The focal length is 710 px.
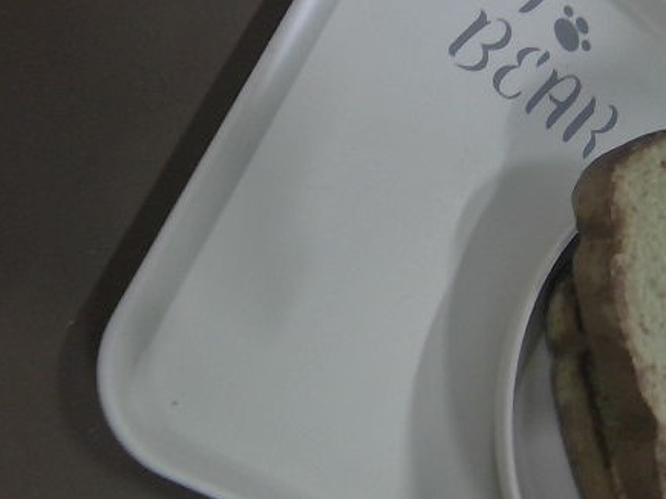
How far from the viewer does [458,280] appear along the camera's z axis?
0.267 m

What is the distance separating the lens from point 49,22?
0.214 metres

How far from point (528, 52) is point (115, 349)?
0.653 feet

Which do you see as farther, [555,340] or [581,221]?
[555,340]

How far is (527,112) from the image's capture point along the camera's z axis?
0.942 feet

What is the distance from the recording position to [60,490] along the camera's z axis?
0.207 meters

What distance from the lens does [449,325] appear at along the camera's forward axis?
0.866 feet

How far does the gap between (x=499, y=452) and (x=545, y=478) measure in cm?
2.4

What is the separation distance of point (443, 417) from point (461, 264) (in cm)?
5.6

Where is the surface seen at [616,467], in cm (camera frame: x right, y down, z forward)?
(9.8, 7.5, 25.0)

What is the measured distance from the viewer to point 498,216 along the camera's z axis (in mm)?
277

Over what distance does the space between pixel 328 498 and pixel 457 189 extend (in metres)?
0.120

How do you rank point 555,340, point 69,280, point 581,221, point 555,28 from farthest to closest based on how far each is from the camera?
point 555,28, point 555,340, point 581,221, point 69,280

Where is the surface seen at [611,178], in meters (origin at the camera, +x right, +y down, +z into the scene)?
(0.095, -0.024, 0.244)

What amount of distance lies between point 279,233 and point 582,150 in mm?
141

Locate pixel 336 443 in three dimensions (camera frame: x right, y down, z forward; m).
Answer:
(0.001, 0.065, 0.241)

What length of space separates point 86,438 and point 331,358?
0.266ft

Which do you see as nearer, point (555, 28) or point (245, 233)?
point (245, 233)

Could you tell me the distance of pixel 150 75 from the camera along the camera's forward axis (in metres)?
0.226

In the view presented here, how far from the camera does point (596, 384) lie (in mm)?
257

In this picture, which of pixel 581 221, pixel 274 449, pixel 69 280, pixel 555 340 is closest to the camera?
pixel 69 280

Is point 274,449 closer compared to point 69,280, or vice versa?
point 69,280

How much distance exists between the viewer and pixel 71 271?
212 millimetres
